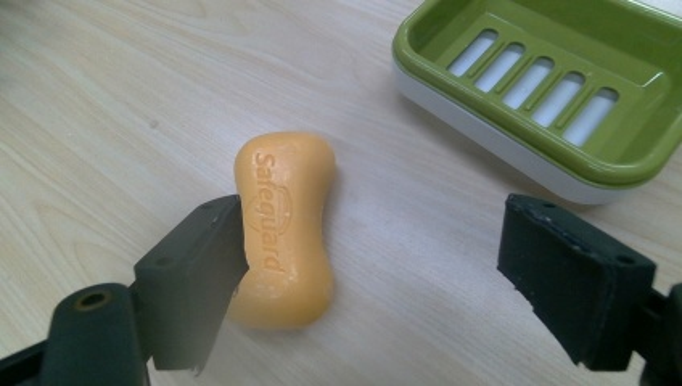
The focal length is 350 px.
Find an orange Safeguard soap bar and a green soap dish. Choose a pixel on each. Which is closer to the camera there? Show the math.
Orange Safeguard soap bar: pixel (285, 234), depth ≈ 14.8 cm
Green soap dish: pixel (563, 89), depth ≈ 18.1 cm
Comparison: 14.8 < 18.1
Closer: orange Safeguard soap bar
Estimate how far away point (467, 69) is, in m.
0.192
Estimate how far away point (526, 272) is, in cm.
8.3
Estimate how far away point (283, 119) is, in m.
0.207
